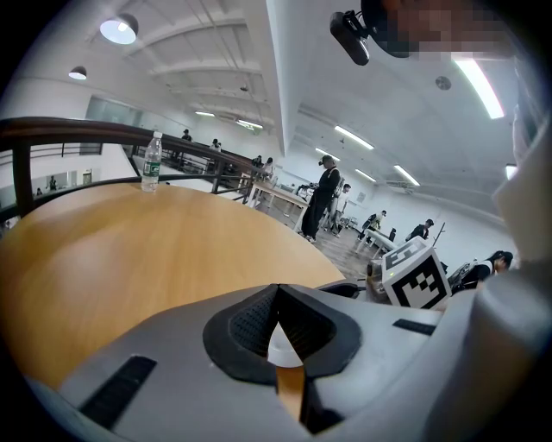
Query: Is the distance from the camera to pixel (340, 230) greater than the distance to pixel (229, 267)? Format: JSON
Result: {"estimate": true}
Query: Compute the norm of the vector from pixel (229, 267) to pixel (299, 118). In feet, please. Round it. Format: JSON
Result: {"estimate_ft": 17}
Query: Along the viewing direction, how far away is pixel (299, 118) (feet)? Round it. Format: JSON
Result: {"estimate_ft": 13}
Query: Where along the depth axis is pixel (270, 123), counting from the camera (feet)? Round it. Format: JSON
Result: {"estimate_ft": 16}
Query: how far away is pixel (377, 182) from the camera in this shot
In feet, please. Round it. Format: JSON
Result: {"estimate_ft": 16}
